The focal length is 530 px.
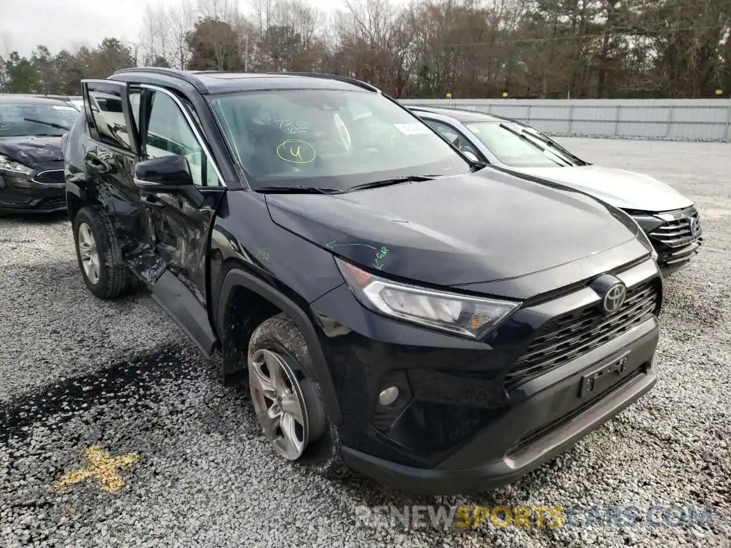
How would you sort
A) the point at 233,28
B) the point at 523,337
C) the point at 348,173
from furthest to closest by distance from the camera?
the point at 233,28, the point at 348,173, the point at 523,337

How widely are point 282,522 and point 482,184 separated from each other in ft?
6.22

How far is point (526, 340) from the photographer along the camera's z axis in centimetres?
182

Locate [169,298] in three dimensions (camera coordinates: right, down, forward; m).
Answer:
(-1.16, 0.14, 3.17)

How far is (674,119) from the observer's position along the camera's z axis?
927 inches

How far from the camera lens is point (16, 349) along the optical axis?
3609 millimetres

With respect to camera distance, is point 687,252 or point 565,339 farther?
point 687,252

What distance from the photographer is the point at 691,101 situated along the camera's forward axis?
77.7 feet

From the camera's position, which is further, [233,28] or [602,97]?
[233,28]

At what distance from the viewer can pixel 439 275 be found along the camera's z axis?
1894 millimetres

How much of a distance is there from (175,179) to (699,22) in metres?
47.2

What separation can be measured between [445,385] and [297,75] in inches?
101

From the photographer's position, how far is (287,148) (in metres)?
2.80

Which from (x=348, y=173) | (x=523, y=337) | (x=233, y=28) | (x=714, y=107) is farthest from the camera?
(x=233, y=28)

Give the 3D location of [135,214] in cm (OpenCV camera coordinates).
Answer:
(-158, -41, 367)

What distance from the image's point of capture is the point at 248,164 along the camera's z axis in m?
2.62

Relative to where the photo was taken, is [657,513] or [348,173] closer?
[657,513]

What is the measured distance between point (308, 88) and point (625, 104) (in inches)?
1016

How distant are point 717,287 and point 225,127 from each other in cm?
444

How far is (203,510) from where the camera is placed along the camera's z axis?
87.4 inches

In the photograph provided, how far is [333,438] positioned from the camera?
2133 mm

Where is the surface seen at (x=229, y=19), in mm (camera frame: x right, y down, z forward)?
(-13503, -25223, 53031)

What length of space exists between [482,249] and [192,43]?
5765 centimetres
